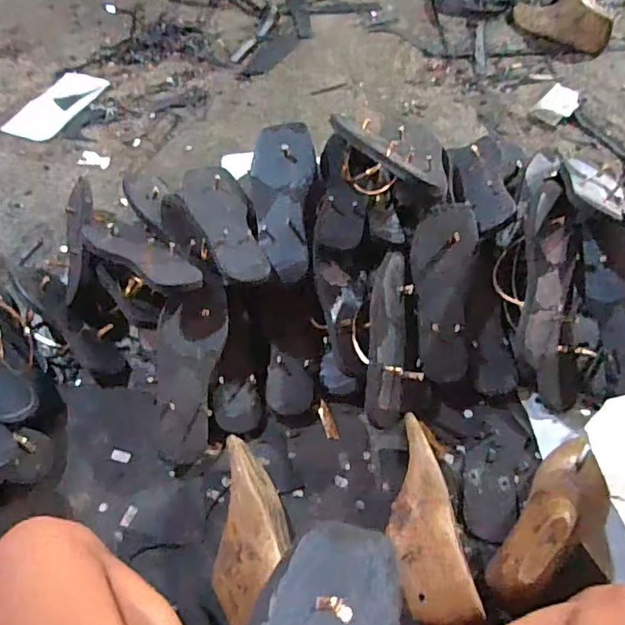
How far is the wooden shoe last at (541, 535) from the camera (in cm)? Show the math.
Endpoints: (558, 446), (558, 601)
Physical size: about 17.5 cm
Size in the image = 601 - 446 = 155 px
Focal length: about 520 px
Distance = focal length * physical size / size in the image = 520 * 17.5 / 155 = 58.7 cm
